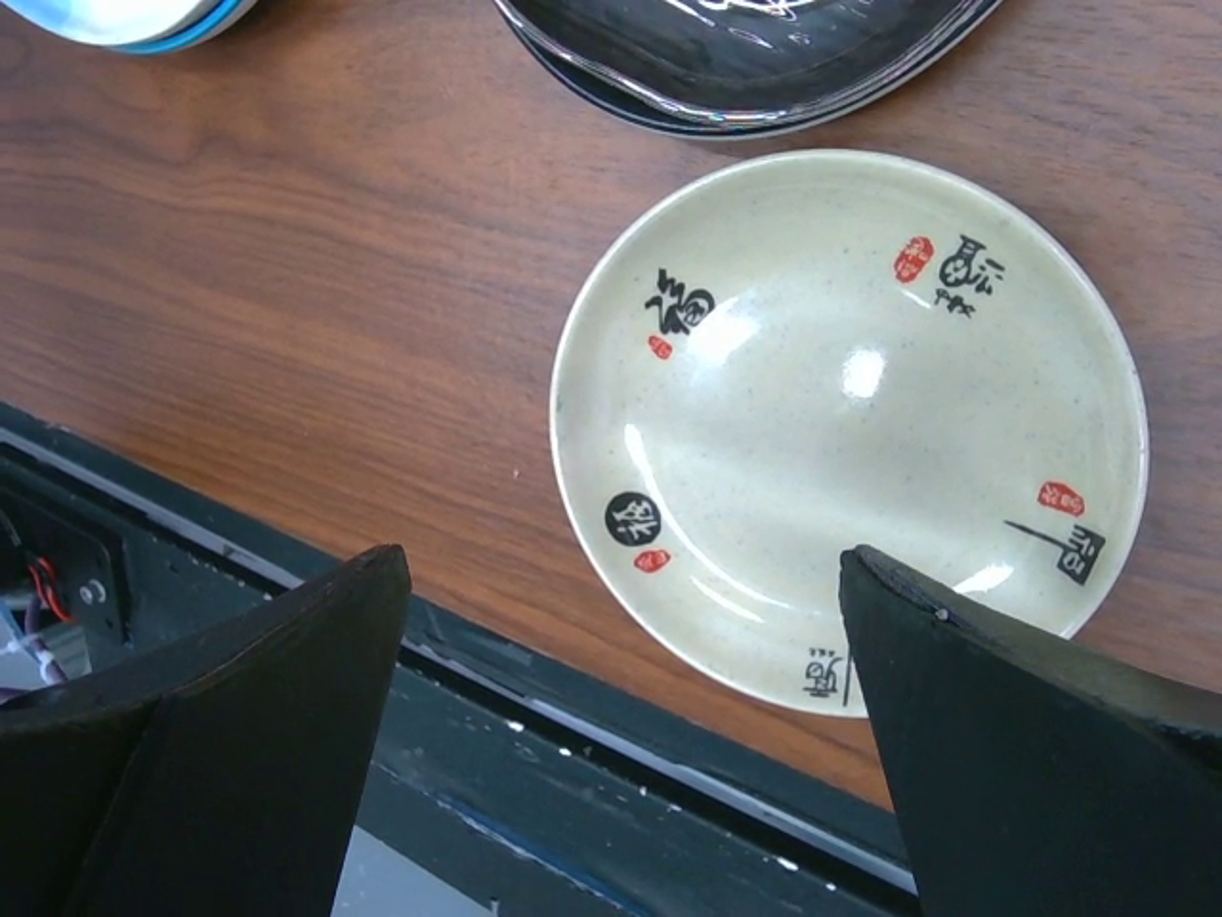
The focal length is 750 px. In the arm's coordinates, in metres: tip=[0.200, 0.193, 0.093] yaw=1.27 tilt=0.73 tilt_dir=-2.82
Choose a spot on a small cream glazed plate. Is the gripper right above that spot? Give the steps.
Small cream glazed plate: pixel (833, 352)
Where the gripper would land: (750, 458)
Error right in the picture ~ 0.022 m
Error up in the picture ~ 0.032 m
Picture right, in the arm's axes = (cos(yaw), sin(yaw)) = (cos(1.27), sin(1.27)) = (0.296, 0.955)
Picture up, in the arm's axes = (-sin(yaw), cos(yaw)) = (-0.955, 0.296)
Move = error right * picture right + error up * picture up = 0.022 * (0.296, 0.955) + 0.032 * (-0.955, 0.296) = (-0.024, 0.030) m
Target = tip + move = (0.200, 0.193) + (-0.024, 0.030) = (0.176, 0.223) m
Length of the move = sqrt((-0.024)**2 + 0.030**2) = 0.038 m
Lined up (within 0.02 m)? 0.038 >= 0.02, so no
